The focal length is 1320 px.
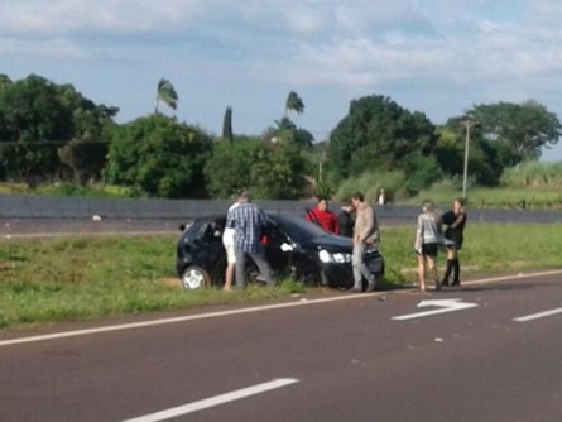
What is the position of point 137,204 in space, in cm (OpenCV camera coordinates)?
(-559, -27, 5126)

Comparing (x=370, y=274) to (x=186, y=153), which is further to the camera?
(x=186, y=153)

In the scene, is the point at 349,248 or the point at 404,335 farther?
the point at 349,248

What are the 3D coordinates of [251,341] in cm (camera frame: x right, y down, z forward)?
(-32, 144, 1448)

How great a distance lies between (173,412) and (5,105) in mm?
70630

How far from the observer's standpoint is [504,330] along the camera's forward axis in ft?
55.0

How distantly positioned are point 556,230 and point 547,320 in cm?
4359

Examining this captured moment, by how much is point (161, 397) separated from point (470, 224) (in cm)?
5194

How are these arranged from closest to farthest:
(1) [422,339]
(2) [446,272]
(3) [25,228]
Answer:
(1) [422,339] → (2) [446,272] → (3) [25,228]

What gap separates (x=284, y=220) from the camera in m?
23.0

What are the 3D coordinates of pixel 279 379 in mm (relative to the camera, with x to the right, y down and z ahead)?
(-11, 1501, 11721)

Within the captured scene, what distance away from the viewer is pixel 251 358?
1309cm

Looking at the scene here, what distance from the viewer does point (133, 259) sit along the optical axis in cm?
3035

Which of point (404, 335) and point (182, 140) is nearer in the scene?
point (404, 335)

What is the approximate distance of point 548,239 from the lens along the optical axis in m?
51.0

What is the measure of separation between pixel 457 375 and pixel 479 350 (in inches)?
83.7

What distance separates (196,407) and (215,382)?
4.29 feet

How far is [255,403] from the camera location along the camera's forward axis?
1044 centimetres

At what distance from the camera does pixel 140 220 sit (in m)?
49.4

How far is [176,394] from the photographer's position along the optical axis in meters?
10.7

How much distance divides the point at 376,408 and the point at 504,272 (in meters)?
20.5

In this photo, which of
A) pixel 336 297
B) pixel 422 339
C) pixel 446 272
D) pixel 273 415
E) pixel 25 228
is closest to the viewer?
pixel 273 415

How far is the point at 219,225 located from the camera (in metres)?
22.9
